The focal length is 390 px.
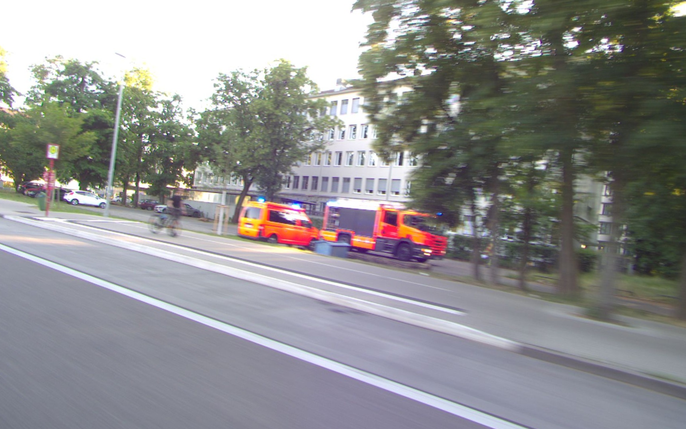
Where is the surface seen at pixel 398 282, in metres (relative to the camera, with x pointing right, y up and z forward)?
(1.44, -1.71, 10.36)

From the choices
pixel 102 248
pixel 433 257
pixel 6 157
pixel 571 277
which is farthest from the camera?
pixel 6 157

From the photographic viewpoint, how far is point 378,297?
26.6 feet

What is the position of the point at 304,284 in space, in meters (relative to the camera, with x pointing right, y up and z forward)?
(-0.84, -1.47, 8.51)

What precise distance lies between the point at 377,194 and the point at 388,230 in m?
24.4

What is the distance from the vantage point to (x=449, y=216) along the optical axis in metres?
15.9

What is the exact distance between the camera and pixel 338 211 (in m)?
25.9

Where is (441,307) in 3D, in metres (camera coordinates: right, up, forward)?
(1.98, -1.79, 7.96)

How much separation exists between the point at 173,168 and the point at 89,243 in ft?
156

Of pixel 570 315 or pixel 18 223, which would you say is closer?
pixel 570 315

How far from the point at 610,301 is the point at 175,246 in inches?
454

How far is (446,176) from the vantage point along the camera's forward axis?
50.9 ft

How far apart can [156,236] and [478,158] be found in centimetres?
1120

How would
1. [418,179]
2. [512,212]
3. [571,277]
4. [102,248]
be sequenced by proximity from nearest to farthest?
[102,248] → [571,277] → [418,179] → [512,212]

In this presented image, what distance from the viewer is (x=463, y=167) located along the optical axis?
1330 cm

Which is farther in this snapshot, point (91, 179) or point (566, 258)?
point (91, 179)

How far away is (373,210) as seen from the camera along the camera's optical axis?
78.0 feet

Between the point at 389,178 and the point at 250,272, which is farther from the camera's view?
the point at 389,178

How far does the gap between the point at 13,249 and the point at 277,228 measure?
11.6m

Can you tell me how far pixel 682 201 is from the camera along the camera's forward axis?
56.9 feet

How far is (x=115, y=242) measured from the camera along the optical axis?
1211cm

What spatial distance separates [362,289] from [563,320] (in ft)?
13.8

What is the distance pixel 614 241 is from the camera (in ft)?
28.1
